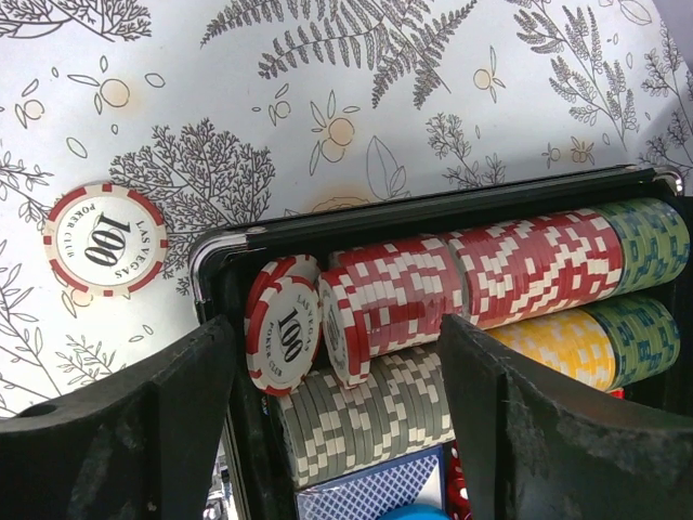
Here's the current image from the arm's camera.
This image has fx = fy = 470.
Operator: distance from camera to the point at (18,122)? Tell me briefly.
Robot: Somewhere near 15cm.
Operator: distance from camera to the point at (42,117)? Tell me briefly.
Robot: Somewhere near 15cm.
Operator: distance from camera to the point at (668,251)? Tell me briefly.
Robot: Somewhere near 19cm.
